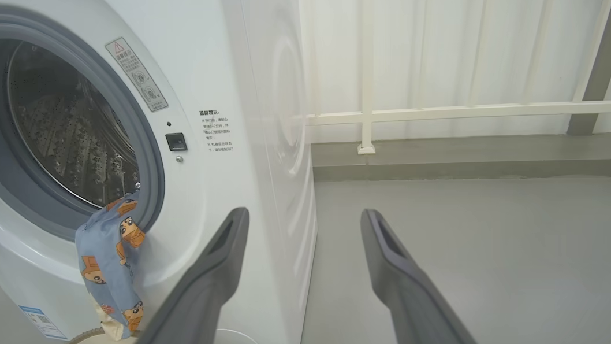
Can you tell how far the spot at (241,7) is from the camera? 28.4 centimetres
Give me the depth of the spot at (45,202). 44.8 centimetres
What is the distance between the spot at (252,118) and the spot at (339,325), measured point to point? 49.6 centimetres
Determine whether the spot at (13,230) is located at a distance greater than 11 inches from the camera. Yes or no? yes
